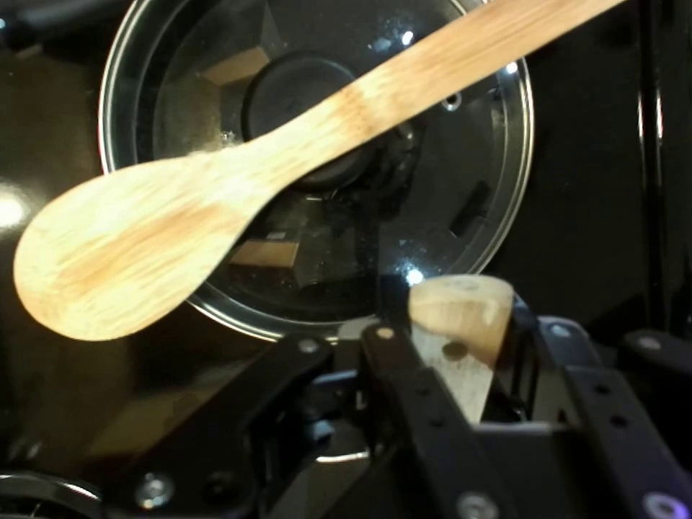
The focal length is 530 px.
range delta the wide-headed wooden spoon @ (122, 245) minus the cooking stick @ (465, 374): 58 millimeters
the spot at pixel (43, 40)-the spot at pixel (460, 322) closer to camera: the spot at pixel (460, 322)
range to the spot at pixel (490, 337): 144 millimeters
